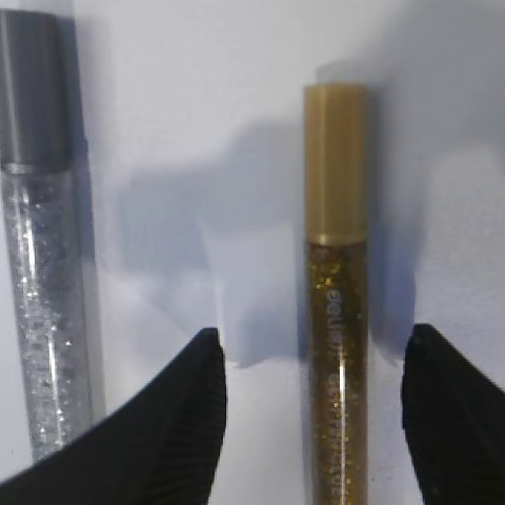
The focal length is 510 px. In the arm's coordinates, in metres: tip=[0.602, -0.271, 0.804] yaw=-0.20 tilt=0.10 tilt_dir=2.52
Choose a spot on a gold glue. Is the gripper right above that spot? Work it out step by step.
Gold glue: at (336, 296)
Where the gripper would land: (311, 340)
Error right in the picture: about 0.006 m
Error up in the picture: about 0.016 m
Picture right, in the arm's axes = (cos(yaw), sin(yaw)) = (cos(-0.20), sin(-0.20)) = (0.980, -0.199)
Picture up, in the arm's axes = (-sin(yaw), cos(yaw)) = (0.199, 0.980)
Move = error right * picture right + error up * picture up = 0.006 * (0.980, -0.199) + 0.016 * (0.199, 0.980) = (0.009, 0.014) m
Goal = tip + move = (0.602, -0.271) + (0.009, 0.014) = (0.611, -0.257) m
Length of the move = sqrt(0.009^2 + 0.014^2) = 0.017 m
Lined up (within 0.02 m)? 0.017 < 0.02, so yes
